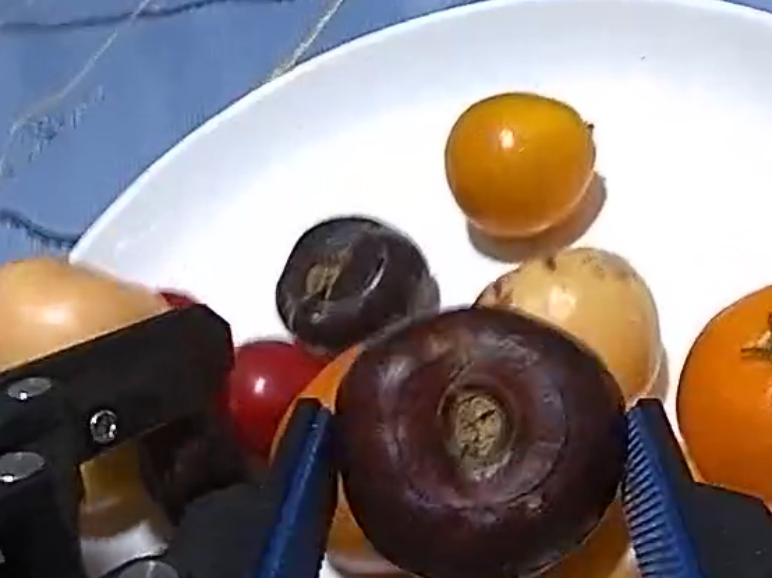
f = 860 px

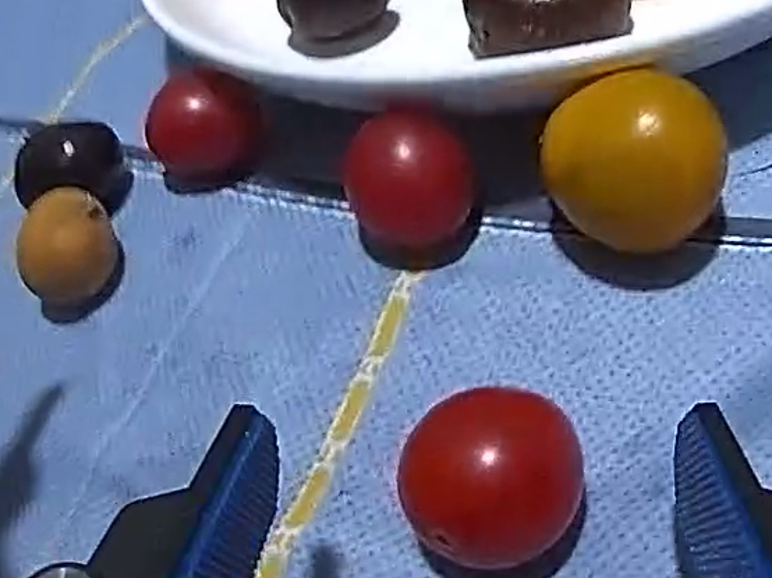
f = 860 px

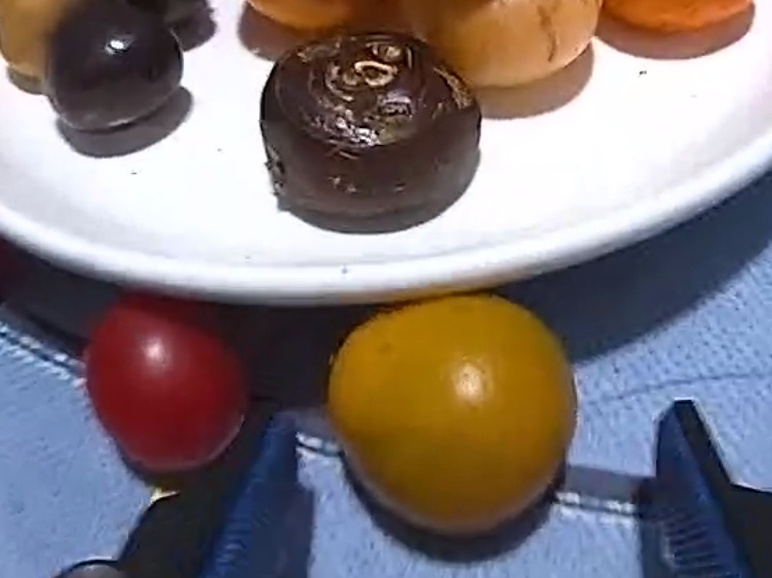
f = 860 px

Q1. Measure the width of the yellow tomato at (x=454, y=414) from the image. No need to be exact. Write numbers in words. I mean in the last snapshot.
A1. Four centimetres

